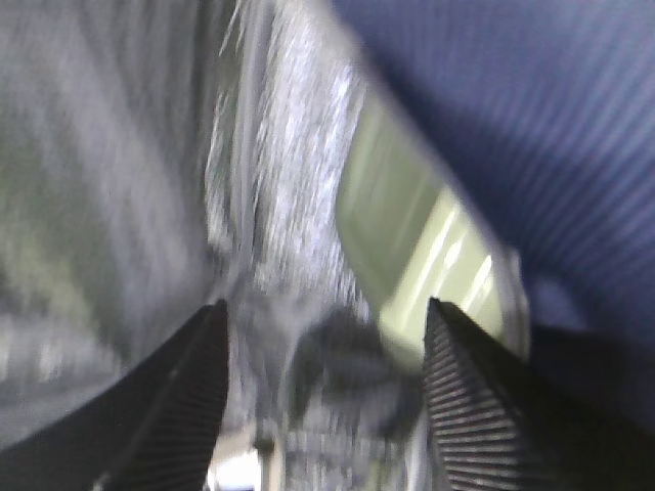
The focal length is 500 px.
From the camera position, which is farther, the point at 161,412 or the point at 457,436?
the point at 457,436

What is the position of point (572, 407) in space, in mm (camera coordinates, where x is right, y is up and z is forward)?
(37, -27, 76)

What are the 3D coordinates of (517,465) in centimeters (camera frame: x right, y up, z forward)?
(2.5, -3.2, 6.8)

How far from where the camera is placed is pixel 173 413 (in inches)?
3.06

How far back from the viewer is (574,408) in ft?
0.249

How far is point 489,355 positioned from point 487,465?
0.019 meters

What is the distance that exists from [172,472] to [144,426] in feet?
0.043

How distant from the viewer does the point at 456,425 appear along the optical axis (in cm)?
9.5

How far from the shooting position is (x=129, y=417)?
0.072 meters

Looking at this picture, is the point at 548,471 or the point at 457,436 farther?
the point at 457,436

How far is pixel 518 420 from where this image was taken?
72 mm

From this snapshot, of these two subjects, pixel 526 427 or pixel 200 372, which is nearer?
pixel 526 427

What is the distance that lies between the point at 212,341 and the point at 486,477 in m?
0.055

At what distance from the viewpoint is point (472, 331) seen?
0.325 ft

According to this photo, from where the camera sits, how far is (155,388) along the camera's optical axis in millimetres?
80

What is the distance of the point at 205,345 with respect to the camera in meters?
0.096
